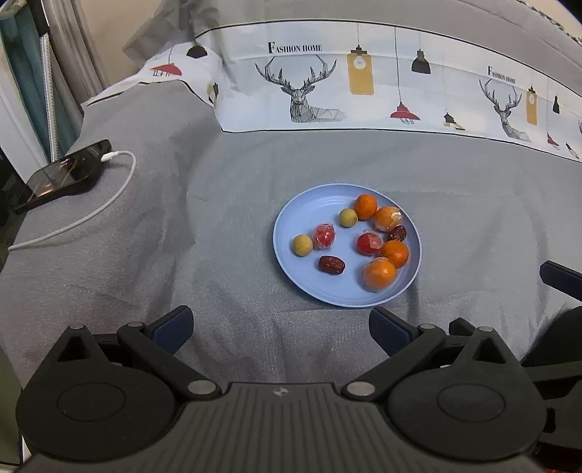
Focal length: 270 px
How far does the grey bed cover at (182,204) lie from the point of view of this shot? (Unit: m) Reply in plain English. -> In camera coordinates, the grey bed cover at (182,204) has a depth of 0.357m.
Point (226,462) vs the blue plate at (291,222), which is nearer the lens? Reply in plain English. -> Measured from the camera, the closer of point (226,462) and the blue plate at (291,222) is point (226,462).
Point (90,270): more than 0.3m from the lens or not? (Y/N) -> N.
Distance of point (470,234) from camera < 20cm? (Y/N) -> N.
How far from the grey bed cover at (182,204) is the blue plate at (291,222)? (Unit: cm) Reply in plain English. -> The real-world distance between the blue plate at (291,222) and the grey bed cover at (182,204) is approximately 15.5cm.
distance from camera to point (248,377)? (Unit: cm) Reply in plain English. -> Point (248,377) appears at a camera distance of 26.8cm.
